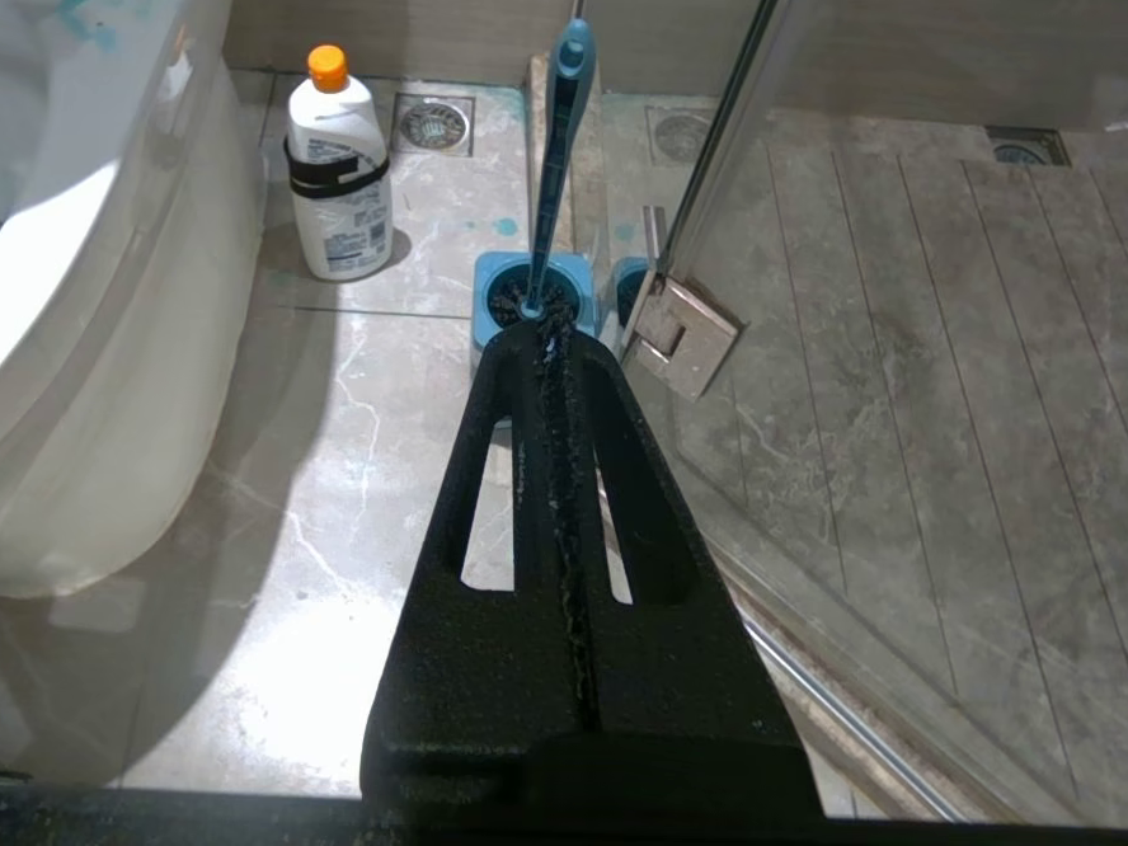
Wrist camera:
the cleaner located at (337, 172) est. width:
8.9 cm
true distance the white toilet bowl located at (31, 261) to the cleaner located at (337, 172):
36.3 cm
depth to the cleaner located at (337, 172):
71.2 cm
